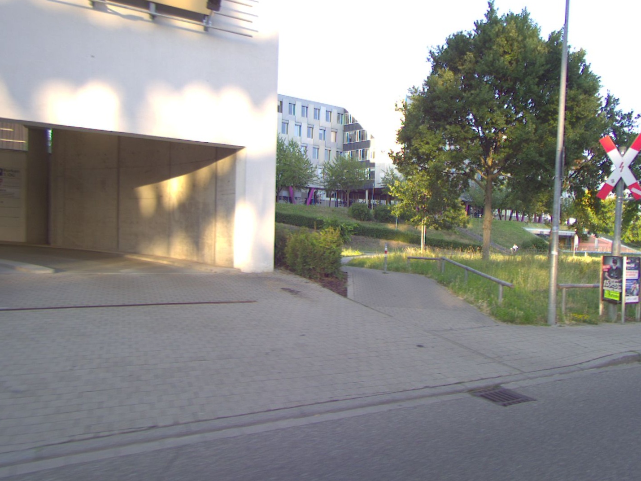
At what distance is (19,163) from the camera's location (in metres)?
18.4

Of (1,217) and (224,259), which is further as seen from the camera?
(1,217)

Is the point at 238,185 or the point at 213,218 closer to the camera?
the point at 238,185

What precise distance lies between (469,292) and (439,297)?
84 centimetres

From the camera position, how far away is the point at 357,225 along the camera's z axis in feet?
190

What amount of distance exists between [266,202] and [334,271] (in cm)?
280

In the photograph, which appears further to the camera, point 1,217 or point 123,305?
point 1,217

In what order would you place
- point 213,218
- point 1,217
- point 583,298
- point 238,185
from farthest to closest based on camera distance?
point 1,217 > point 213,218 > point 238,185 > point 583,298

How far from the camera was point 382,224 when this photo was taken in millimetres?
59243

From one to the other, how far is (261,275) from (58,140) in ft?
35.5

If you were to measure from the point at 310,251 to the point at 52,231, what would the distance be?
35.9 ft

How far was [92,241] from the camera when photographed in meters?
16.7

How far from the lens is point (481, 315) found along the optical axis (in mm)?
8181

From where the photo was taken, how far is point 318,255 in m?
12.4

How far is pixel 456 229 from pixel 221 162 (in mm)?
63094

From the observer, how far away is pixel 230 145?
13149 mm

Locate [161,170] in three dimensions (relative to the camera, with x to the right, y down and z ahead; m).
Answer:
(-5.47, -2.30, 15.37)

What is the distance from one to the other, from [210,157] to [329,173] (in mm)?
60969

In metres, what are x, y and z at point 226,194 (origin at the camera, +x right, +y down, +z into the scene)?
(-2.82, -1.30, 13.32)

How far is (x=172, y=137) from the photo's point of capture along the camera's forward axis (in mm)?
12355

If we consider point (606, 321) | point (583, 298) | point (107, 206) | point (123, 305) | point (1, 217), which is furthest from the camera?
point (1, 217)

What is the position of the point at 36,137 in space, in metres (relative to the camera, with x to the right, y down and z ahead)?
(-11.57, -4.01, 18.35)

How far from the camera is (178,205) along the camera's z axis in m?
14.9
